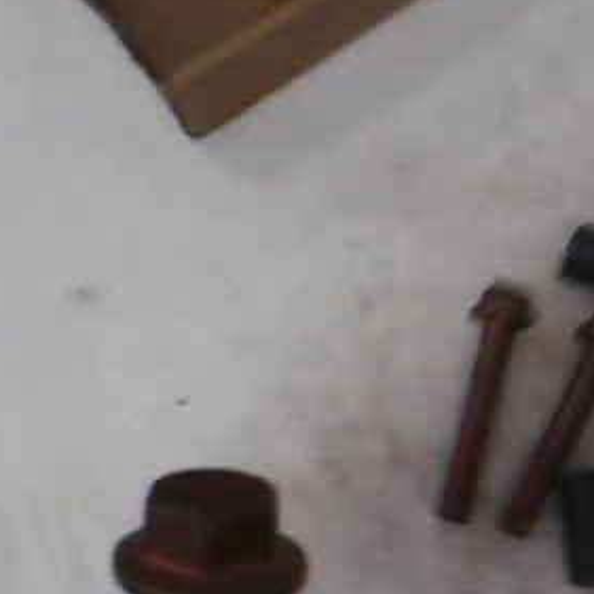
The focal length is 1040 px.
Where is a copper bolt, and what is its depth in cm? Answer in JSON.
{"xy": [502, 311], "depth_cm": 32.4}
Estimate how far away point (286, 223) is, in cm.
35.5
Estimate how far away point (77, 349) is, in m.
0.361
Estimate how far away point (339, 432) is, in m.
0.338
